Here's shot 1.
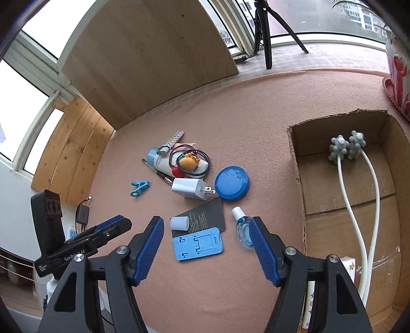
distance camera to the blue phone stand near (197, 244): 0.206 m
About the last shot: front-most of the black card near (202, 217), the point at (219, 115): the black card near (202, 217)
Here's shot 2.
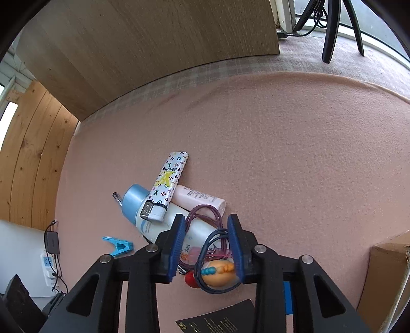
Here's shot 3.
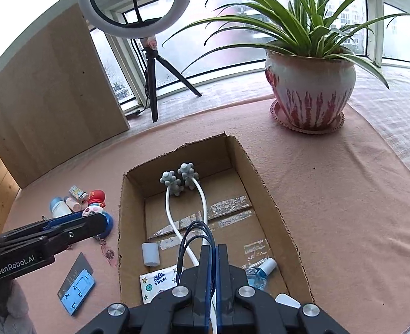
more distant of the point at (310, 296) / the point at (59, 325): the point at (59, 325)
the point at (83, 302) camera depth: 0.219 m
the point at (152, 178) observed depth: 0.294 m
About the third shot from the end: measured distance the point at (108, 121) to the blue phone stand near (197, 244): 0.606 m
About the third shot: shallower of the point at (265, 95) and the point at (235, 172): the point at (235, 172)
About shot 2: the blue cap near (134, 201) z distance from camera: 0.149 m
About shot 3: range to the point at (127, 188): 0.269 m
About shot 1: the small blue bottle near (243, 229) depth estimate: 0.178 m
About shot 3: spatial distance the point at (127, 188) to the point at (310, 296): 0.249 m
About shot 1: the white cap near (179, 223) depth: 0.228 m
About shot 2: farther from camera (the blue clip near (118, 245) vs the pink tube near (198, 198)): the blue clip
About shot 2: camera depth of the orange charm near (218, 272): 0.088 m
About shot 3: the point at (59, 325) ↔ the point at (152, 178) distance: 0.296 m
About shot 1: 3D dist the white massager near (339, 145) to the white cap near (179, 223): 0.233 m
